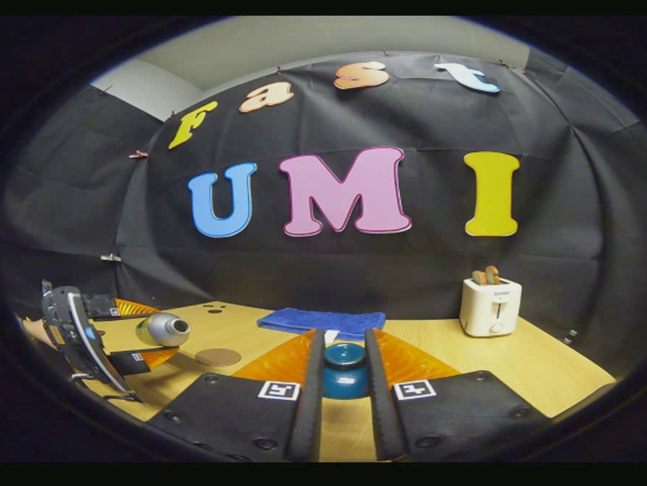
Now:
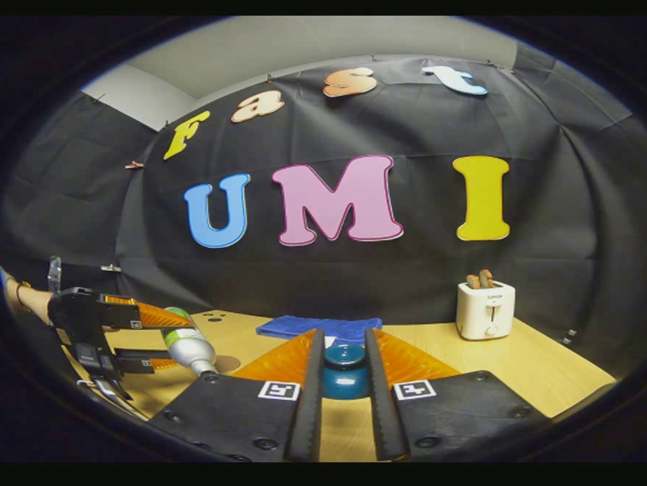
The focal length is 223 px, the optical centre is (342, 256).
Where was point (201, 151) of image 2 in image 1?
[207, 140]
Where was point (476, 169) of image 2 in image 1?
[487, 165]
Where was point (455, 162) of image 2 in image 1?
[466, 157]
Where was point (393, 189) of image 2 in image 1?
[403, 181]
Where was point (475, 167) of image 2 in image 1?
[486, 162]
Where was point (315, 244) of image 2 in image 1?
[321, 235]
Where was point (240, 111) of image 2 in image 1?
[249, 101]
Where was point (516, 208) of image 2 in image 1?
[524, 205]
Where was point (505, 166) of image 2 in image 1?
[515, 163]
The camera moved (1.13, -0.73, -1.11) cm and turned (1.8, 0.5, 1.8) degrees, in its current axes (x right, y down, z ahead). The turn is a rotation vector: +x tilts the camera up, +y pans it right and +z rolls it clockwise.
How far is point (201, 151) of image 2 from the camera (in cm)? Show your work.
Match in image 1: (207, 140)
Lens distortion: too large to triangulate
Estimated depth ~ 67.1 cm
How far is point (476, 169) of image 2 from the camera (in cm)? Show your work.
Match in image 1: (487, 165)
Lens distortion: too large to triangulate
Estimated depth ~ 46.8 cm
